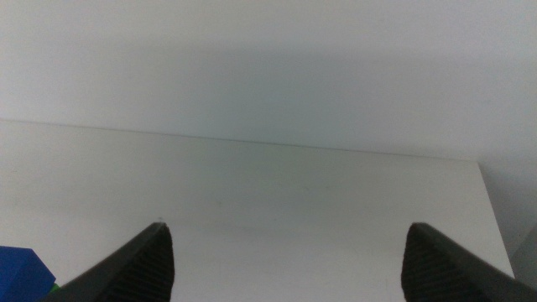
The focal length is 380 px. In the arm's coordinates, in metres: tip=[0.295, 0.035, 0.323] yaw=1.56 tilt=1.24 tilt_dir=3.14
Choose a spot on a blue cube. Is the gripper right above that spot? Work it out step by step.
Blue cube: at (27, 278)
Where the gripper would land: below the picture
Gap right in the picture ≈ -0.214 m
Gap up in the picture ≈ 0.108 m
Picture right, in the arm's axes = (cos(yaw), sin(yaw)) = (cos(1.56), sin(1.56)) = (0.011, 1.000)
Picture up, in the arm's axes = (-sin(yaw), cos(yaw)) = (-1.000, 0.011)
Move = gap right · picture right + gap up · picture up = -0.214 · (0.011, 1.000) + 0.108 · (-1.000, 0.011) = (-0.110, -0.213) m
Target = tip + move = (0.295, 0.035) + (-0.110, -0.213) = (0.185, -0.178) m
Length of the move = √((-0.110)² + (-0.213)²) = 0.240 m
Lined up (within 0.02 m)? 0.240 ≥ 0.02, so no
